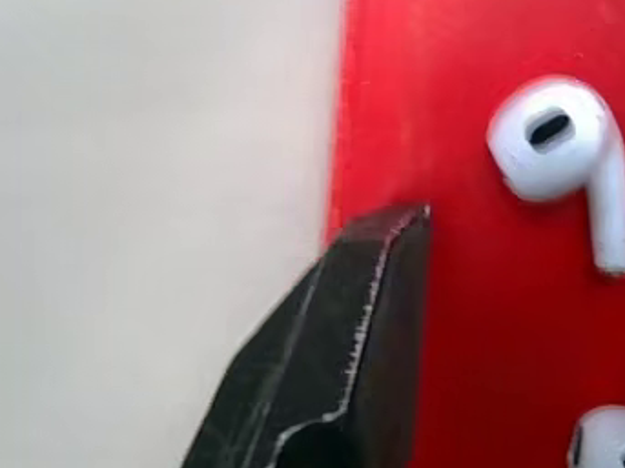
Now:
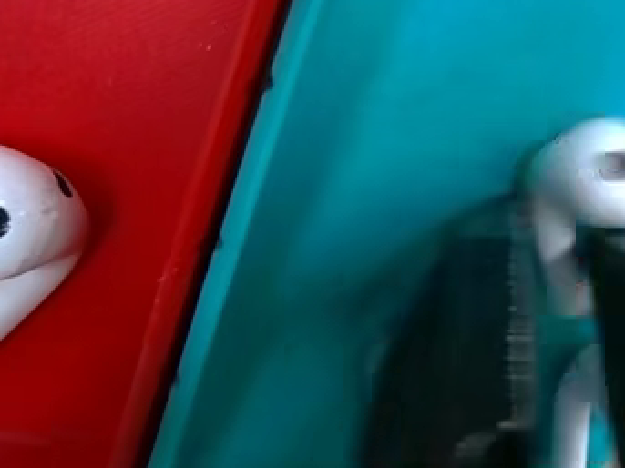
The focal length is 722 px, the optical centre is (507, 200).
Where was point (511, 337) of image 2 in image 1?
on the gripper
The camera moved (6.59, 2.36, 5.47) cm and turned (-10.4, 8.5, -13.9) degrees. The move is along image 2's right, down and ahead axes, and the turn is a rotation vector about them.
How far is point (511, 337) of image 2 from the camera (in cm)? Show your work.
Match in image 1: it moves with the camera, so can't triangulate
Estimated depth ≈ 6.7 cm
